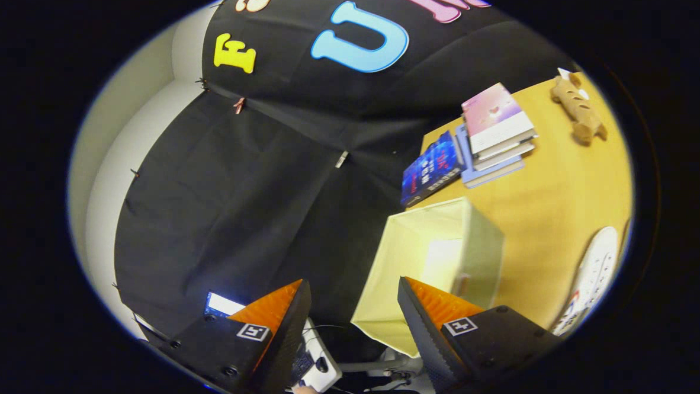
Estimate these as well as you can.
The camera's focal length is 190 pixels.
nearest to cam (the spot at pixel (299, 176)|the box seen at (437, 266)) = box seen at (437, 266)
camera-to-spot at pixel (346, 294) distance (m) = 0.851
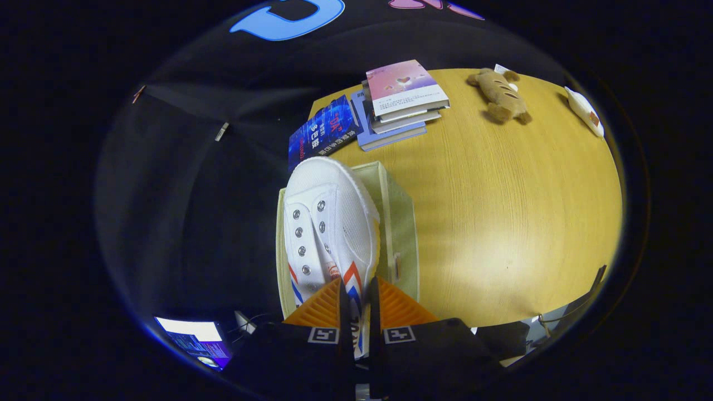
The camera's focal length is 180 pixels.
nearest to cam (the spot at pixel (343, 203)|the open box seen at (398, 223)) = spot at pixel (343, 203)
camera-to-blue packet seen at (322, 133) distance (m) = 0.469
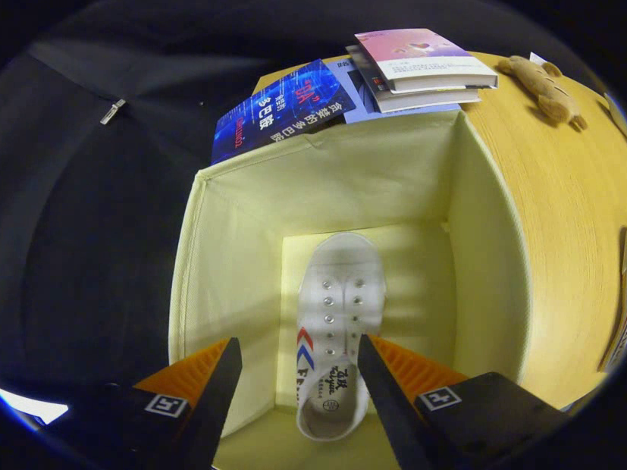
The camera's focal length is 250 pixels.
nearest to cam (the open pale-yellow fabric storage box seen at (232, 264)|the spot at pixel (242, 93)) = open pale-yellow fabric storage box seen at (232, 264)
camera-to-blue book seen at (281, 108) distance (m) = 0.354
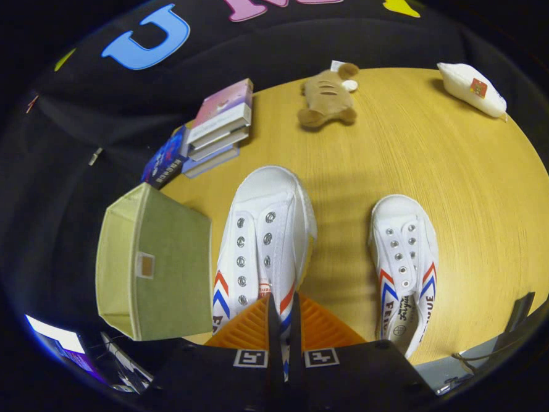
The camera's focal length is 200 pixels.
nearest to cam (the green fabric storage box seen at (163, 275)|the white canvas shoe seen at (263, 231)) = white canvas shoe
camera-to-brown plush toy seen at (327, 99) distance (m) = 0.350
